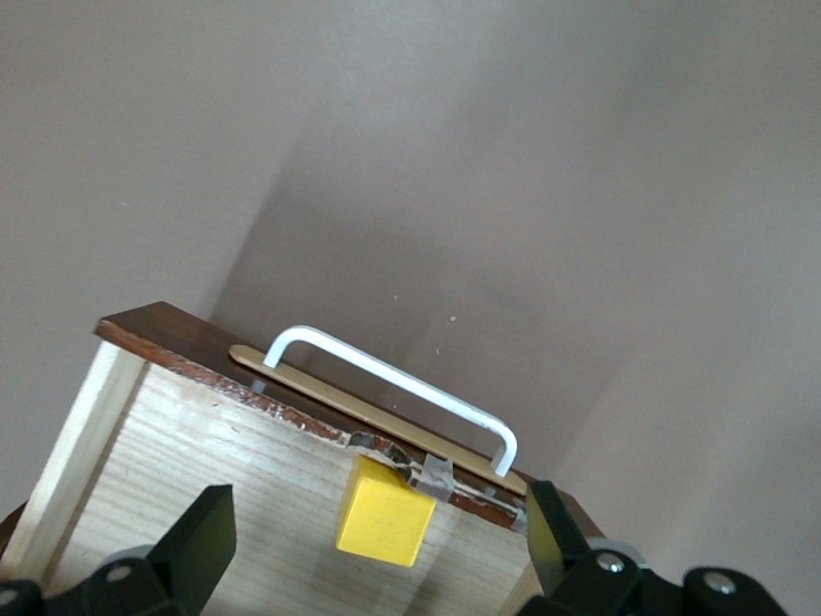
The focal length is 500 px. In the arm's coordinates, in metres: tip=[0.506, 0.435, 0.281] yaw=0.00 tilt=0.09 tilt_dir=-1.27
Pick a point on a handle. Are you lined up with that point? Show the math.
Handle: pixel (398, 381)
Going straight down, the gripper lands at: (386, 362)
Error right in the image ≈ 0.007 m
Error up in the image ≈ -0.011 m
Image right, in the arm's axes = (cos(yaw), sin(yaw)) = (cos(0.00), sin(0.00)) = (1.000, 0.000)
Image up, in the arm's axes = (-sin(yaw), cos(yaw)) = (0.000, 1.000)
Move = error right × image right + error up × image up = 0.007 × (1.000, 0.000) + (-0.011) × (0.000, 1.000) = (0.007, -0.011) m
Target = tip + move = (0.506, 0.435) + (0.007, -0.011) = (0.513, 0.424) m
Distance to move = √(0.007² + (-0.011)²) = 0.013 m
Lined up (within 0.02 m)? 0.013 < 0.02, so yes
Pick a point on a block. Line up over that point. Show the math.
Block: pixel (382, 513)
Going straight down, the gripper lands at: (386, 362)
Error right in the image ≈ -0.004 m
Error up in the image ≈ -0.084 m
Image right, in the arm's axes = (cos(yaw), sin(yaw)) = (cos(0.00), sin(0.00)) = (1.000, 0.000)
Image up, in the arm's axes = (-sin(yaw), cos(yaw)) = (0.000, 1.000)
Move = error right × image right + error up × image up = -0.004 × (1.000, 0.000) + (-0.084) × (0.000, 1.000) = (-0.004, -0.084) m
Target = tip + move = (0.506, 0.435) + (-0.004, -0.084) = (0.502, 0.351) m
Distance to move = √((-0.004)² + (-0.084)²) = 0.084 m
Already lined up (within 0.02 m)? 0.084 ≥ 0.02, so no
